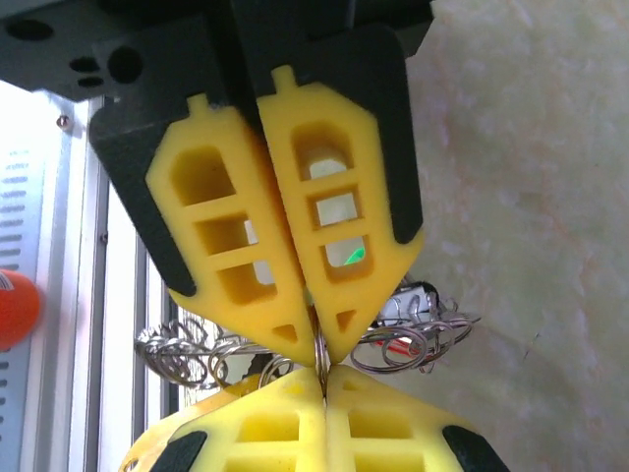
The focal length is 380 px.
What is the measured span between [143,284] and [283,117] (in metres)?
0.232

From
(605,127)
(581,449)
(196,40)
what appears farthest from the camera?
(605,127)

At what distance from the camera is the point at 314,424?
0.065m

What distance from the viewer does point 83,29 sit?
0.065 metres

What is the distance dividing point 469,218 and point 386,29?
0.221 m

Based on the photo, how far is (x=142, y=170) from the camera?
0.067 meters

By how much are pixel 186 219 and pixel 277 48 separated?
0.034m

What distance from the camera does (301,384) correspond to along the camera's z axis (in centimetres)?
8.1

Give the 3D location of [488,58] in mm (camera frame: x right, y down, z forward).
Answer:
(130, -135, 287)

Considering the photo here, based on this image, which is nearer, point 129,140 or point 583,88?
point 129,140

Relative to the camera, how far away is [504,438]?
0.229m

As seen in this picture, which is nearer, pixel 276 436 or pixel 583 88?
pixel 276 436

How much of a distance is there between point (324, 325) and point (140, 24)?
0.218 feet

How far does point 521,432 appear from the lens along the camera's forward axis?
22.9cm

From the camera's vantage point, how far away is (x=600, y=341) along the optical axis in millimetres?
239

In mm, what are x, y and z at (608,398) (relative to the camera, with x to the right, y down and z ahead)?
(178, 99, 231)

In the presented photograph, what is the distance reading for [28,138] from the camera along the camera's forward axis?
287 mm

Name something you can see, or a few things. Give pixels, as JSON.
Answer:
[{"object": "keyring", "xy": [187, 359]}]
